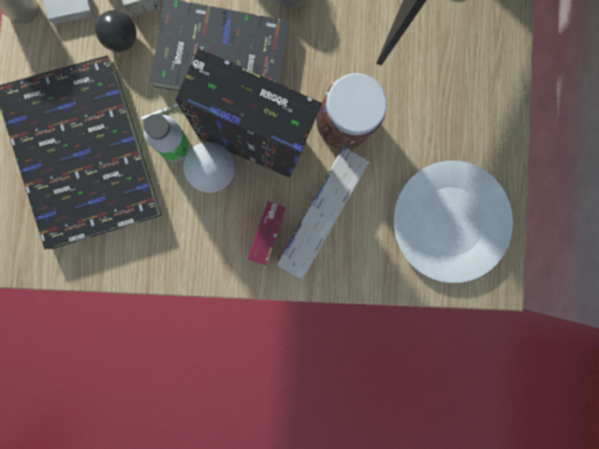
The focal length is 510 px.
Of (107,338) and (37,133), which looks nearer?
(37,133)

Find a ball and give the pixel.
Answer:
[115, 31]

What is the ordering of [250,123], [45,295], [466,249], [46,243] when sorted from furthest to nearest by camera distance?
[45,295], [466,249], [46,243], [250,123]

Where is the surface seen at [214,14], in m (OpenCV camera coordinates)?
(-0.124, -0.307, 0.742)

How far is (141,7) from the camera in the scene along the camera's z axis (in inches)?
29.14

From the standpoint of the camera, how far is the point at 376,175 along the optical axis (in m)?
0.778

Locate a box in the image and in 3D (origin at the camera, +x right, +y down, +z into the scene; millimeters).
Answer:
(322, 213), at (33, -16, 733)

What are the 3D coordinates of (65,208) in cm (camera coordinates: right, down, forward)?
(-32.9, -2.3, 71.3)

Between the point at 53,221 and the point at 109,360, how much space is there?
84.0cm

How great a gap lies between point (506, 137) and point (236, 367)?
3.269 feet

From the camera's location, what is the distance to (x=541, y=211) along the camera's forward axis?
34.64 inches

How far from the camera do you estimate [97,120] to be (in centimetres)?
72.1

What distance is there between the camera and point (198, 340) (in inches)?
57.16

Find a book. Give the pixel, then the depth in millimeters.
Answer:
(78,152), 717 millimeters

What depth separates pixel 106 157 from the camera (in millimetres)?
720

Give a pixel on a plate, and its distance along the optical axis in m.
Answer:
(453, 222), 0.781 m

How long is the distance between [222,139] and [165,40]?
0.610 ft

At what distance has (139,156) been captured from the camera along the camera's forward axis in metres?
0.724

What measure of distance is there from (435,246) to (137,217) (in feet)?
1.462

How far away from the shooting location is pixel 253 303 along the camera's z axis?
1.467 metres

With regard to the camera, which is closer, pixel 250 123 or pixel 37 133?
pixel 250 123
